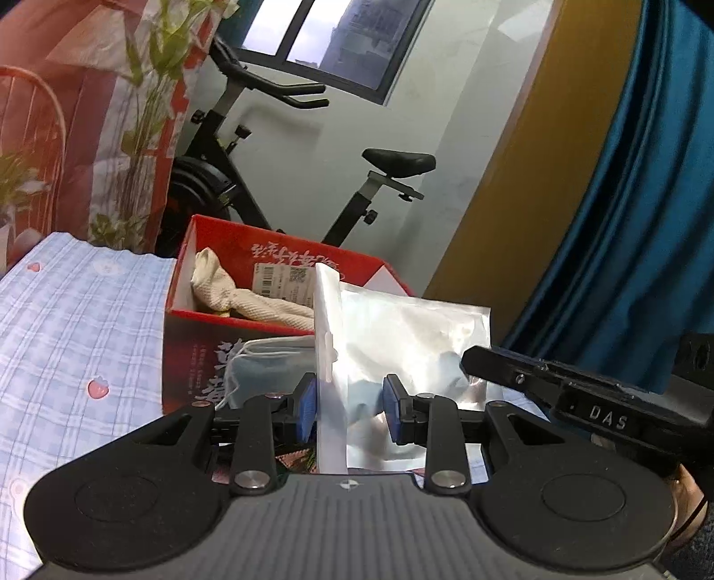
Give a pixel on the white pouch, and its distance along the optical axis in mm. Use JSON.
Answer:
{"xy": [393, 339], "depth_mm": 158}

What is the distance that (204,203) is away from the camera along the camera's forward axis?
3.407 ft

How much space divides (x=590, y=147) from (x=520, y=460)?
1028 mm

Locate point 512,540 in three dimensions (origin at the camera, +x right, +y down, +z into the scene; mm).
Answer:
(27, 39, 40)

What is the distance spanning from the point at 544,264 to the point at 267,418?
99.3 centimetres

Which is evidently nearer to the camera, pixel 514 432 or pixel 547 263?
pixel 514 432

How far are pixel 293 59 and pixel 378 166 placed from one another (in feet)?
2.501

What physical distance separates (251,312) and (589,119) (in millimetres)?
995

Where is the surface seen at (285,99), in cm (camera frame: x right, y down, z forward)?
(-25.6, -78.9, 110.4)

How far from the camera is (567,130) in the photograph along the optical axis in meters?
0.680

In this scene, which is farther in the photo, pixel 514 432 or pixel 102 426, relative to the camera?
pixel 102 426

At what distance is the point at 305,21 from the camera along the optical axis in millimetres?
1110

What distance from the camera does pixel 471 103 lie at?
1.054m

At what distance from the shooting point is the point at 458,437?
0.245 feet

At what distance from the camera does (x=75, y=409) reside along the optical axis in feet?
0.742

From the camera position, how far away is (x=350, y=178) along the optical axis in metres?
1.335

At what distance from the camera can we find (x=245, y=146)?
1.234 m

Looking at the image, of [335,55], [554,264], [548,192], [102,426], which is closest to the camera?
[102,426]
